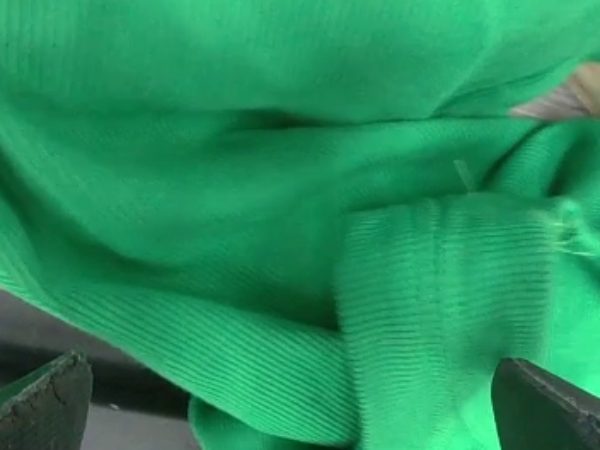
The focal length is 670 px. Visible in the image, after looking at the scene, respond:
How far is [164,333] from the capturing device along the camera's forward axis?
0.14 meters

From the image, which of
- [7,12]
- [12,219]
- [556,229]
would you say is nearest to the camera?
[7,12]

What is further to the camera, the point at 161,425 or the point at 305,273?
the point at 161,425

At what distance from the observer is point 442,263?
0.470 ft

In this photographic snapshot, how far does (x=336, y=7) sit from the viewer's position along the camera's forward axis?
0.12 m

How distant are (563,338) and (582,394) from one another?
0.06 metres

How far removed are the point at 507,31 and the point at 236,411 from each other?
0.10m

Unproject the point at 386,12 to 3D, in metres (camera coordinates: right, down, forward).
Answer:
(0.015, -0.036, 0.119)

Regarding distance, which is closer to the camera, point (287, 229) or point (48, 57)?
point (48, 57)

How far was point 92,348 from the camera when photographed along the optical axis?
19.6 centimetres

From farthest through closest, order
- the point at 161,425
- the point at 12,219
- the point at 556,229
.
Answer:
the point at 161,425 > the point at 556,229 > the point at 12,219

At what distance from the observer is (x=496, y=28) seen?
12.3 centimetres

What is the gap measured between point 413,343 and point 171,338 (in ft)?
0.17

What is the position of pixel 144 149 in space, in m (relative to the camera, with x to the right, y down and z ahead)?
(-0.029, -0.014, 0.128)

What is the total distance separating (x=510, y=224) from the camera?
145 mm

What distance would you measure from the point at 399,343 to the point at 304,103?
5.5 cm

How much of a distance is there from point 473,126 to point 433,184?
0.80 inches

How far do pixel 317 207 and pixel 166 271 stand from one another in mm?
37

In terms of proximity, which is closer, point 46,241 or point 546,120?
point 46,241

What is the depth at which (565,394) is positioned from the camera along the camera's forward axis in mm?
120

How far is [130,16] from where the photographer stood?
109 mm

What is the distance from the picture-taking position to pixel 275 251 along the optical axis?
0.15 meters

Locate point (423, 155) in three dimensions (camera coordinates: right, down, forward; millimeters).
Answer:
(30, -16, 164)
